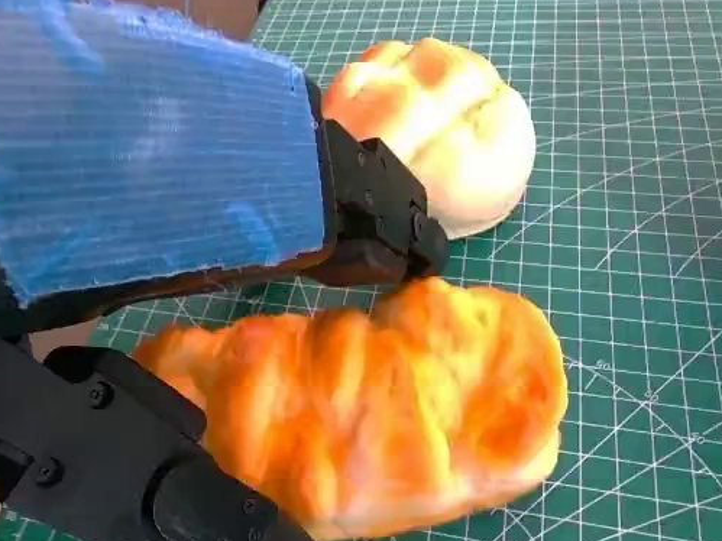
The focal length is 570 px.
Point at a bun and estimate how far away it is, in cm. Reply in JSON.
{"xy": [444, 122], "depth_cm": 17.4}
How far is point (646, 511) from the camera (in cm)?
14.4
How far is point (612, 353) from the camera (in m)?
0.169
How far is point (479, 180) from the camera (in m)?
0.179
